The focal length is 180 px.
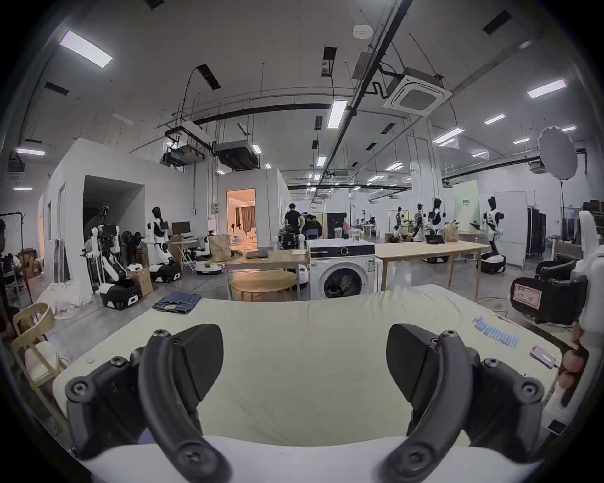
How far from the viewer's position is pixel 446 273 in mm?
2735

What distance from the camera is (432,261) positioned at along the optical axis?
349.7 centimetres

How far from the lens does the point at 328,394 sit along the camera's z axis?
38.3 centimetres

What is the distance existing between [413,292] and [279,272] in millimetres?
1568

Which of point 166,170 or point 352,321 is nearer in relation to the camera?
point 352,321

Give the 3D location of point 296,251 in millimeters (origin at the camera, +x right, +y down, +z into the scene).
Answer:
(-59, 97, 1931)

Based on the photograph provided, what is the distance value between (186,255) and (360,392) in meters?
4.66

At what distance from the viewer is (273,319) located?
0.85 metres

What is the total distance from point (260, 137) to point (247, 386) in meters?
8.57

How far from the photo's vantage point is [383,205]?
7326 mm

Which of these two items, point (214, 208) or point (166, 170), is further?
point (214, 208)

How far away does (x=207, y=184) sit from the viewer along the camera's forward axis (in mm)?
5347

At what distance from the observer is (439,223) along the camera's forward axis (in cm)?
341.5

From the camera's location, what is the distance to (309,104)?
320.8 cm

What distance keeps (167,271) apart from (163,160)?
150.80 inches

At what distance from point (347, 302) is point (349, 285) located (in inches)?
24.71

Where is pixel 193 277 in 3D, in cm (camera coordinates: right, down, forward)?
(-231.4, 75.8, 331.1)

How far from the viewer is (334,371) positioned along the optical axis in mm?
477

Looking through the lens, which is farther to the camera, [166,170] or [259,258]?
[166,170]

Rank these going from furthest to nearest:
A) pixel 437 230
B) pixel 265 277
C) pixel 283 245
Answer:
pixel 437 230 → pixel 283 245 → pixel 265 277

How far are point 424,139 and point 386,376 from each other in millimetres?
7716

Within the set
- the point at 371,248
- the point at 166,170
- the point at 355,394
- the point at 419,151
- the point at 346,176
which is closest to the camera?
the point at 355,394

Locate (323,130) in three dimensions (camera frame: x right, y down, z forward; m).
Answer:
(0.922, -4.921, 6.890)
